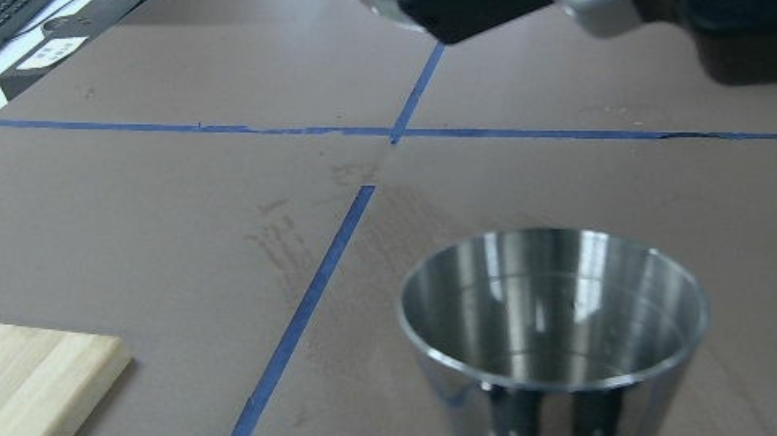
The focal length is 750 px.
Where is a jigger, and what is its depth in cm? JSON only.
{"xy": [554, 338], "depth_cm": 23.4}
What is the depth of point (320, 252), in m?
0.486
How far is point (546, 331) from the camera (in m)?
0.235
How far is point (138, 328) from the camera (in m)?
0.445
